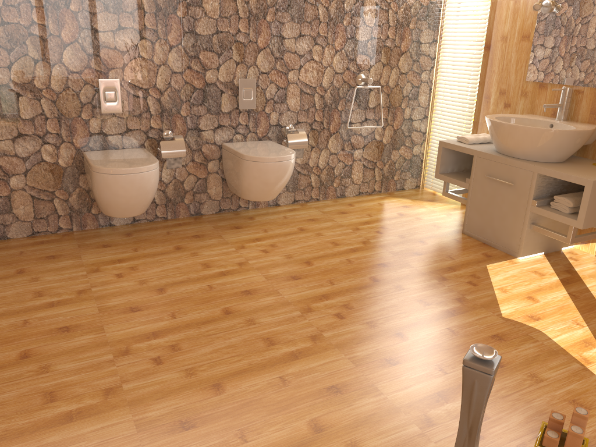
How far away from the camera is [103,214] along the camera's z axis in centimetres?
329

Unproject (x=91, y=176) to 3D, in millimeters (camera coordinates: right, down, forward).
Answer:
(-1142, -259, 2857)

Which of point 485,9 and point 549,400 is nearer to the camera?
point 549,400

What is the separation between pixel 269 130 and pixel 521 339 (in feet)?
7.11

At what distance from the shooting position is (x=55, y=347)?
2066 mm

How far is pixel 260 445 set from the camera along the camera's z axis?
63.4 inches

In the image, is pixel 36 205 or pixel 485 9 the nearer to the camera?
pixel 36 205

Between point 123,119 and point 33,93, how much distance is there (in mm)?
503

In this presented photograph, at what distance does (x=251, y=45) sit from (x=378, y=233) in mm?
1496

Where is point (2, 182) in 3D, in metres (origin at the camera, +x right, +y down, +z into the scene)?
(-1.70, -0.24, 2.97)

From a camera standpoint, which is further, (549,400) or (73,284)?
(73,284)

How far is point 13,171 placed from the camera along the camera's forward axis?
9.76 ft

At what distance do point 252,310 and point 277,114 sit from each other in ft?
5.60

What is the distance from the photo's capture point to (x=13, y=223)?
3.06 meters

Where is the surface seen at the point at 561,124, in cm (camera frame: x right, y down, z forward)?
(160, -60, 313)

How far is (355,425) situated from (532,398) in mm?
681

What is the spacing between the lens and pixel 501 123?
3.05 m

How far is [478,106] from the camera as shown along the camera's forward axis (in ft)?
12.6

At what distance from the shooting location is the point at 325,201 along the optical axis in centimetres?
406

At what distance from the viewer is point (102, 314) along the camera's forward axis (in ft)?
7.63

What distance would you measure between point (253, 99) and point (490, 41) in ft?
5.74

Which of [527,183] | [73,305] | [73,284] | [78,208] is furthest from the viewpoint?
[78,208]

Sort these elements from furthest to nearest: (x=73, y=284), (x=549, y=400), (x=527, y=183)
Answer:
(x=527, y=183), (x=73, y=284), (x=549, y=400)
